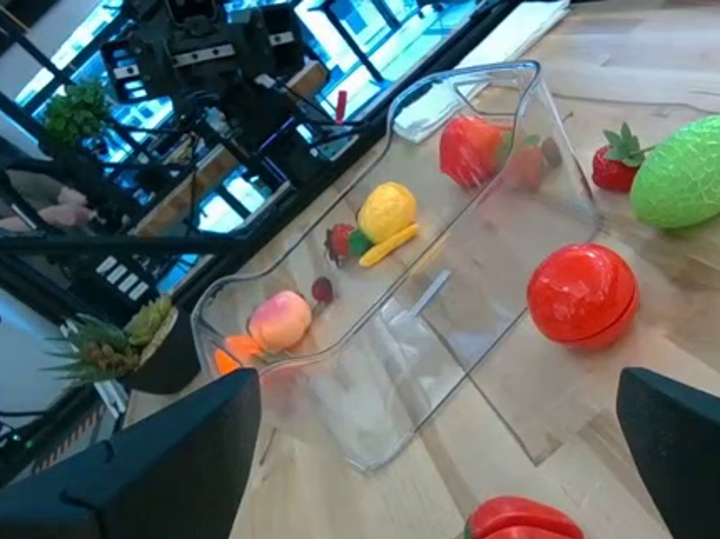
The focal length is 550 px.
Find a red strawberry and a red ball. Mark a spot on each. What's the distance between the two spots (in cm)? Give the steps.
Red strawberry: at (618, 157), depth ~ 33.2 cm
Red ball: at (582, 284), depth ~ 26.2 cm
Gap in the image plane ~ 9.2 cm
Depth gap = 33.2 - 26.2 = 7.0 cm
Straight-line distance = sqrt(gap in the image plane**2 + depth gap**2) = sqrt(9.2**2 + 7.0**2) = 11.6 cm
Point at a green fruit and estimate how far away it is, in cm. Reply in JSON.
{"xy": [700, 169], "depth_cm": 26.2}
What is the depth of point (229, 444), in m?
0.089
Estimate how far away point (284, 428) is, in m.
0.415
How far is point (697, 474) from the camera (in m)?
0.085
